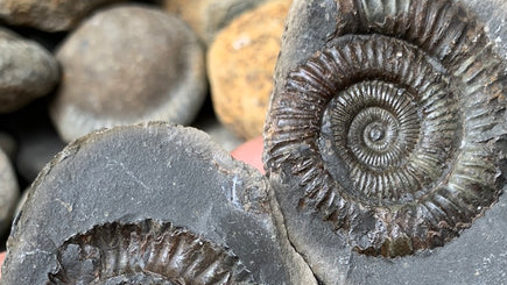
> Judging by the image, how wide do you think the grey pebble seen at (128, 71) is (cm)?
Looks like 4.6 centimeters.
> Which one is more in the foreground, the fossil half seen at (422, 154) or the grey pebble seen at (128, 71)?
Looks like the fossil half.
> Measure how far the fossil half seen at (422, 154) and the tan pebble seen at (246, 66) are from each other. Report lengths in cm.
approx 8.2 centimeters
